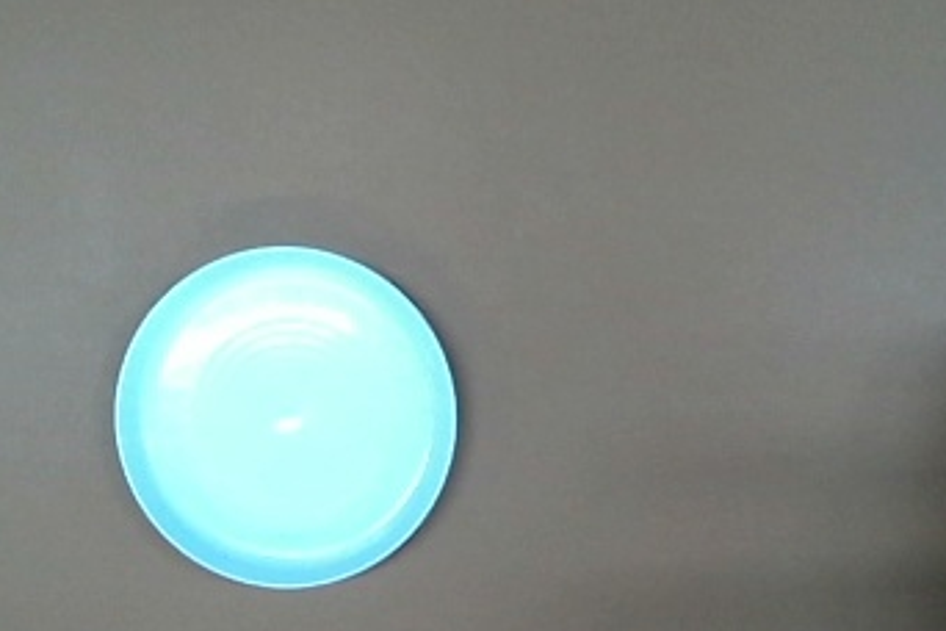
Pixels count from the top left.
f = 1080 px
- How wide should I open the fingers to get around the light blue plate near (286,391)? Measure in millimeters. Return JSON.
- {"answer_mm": 185}
